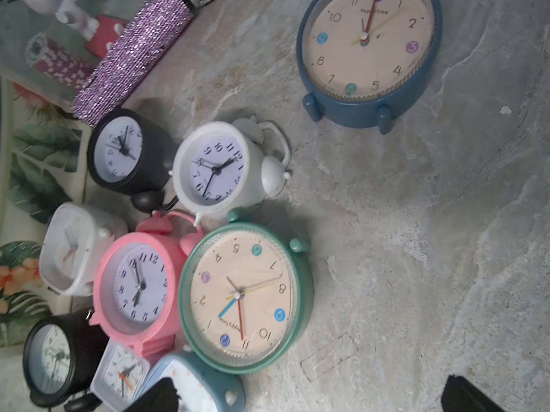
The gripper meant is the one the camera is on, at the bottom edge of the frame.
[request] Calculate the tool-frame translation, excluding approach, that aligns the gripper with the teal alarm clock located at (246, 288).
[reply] 57 millimeters to the left and 65 millimeters down
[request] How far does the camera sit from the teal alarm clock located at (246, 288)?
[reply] ~255 millimeters
